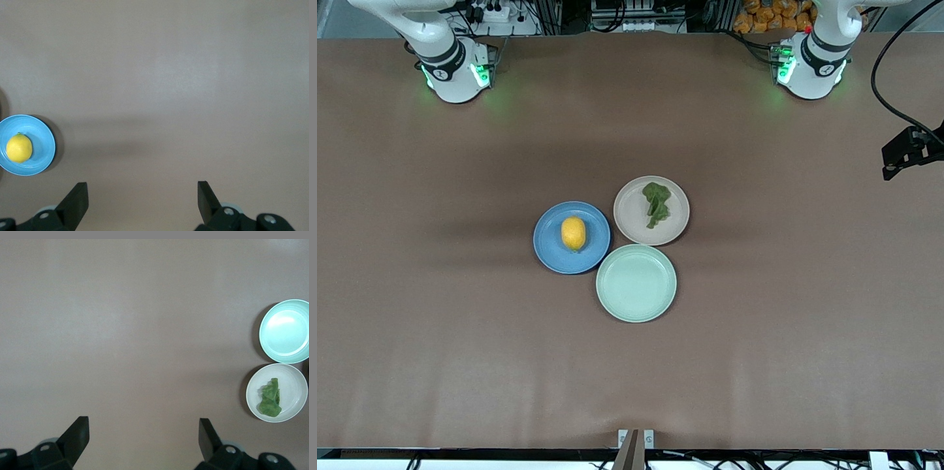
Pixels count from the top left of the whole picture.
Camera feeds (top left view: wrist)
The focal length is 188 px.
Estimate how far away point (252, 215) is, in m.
0.640
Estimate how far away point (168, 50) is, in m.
0.580
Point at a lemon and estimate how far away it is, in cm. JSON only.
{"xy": [19, 147], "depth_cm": 54.7}
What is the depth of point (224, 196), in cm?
63.2
